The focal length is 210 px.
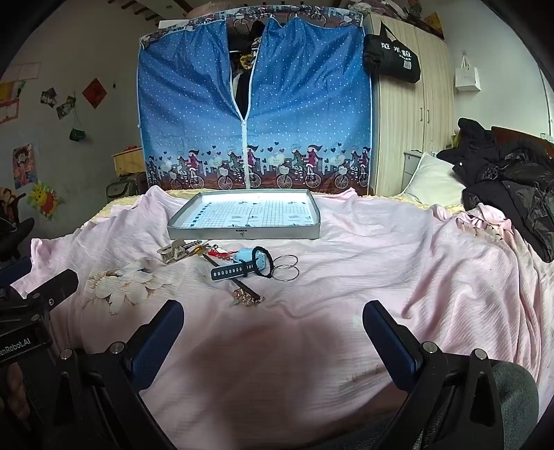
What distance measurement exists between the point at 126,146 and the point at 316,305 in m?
3.062

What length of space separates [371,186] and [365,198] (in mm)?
797

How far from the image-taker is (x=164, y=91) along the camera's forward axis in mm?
1001

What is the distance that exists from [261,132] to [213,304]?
111.1 cm

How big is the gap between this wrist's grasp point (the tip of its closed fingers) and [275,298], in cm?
14.4

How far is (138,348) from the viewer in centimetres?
6.1

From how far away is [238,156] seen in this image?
46.53 inches

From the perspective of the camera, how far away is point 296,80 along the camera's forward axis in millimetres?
971

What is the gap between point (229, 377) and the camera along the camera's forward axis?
0.563 feet

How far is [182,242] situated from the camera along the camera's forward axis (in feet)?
1.445

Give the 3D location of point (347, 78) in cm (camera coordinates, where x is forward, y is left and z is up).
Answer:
(91.7, -42.7, 95.0)

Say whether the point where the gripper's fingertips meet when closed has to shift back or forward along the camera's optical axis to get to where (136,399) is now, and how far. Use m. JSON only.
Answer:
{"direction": "back", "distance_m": 0.091}

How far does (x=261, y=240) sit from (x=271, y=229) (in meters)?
0.032

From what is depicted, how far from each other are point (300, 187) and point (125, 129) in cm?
253.8

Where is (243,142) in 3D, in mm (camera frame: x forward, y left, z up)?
(1141, 176, 577)

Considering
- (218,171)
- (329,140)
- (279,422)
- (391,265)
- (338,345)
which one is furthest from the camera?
(218,171)

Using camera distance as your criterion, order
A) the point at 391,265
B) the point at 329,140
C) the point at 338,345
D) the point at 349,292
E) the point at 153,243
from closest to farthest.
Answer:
the point at 338,345 < the point at 349,292 < the point at 391,265 < the point at 153,243 < the point at 329,140

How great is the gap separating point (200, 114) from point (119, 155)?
3.022 feet

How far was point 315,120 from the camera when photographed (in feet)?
3.456

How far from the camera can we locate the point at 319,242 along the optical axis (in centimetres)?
42.9

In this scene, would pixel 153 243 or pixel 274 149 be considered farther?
pixel 274 149

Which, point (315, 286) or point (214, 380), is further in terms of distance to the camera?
point (315, 286)

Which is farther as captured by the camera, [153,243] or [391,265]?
[153,243]

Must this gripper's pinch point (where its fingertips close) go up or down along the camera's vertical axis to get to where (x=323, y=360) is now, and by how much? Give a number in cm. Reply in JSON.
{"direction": "down", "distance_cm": 8.4}

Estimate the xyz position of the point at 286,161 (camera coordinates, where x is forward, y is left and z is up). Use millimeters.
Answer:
(1178, -76, 464)

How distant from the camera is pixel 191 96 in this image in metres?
1.023

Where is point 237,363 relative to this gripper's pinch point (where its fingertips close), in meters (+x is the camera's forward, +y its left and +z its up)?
(0.057, 0.038, -0.086)
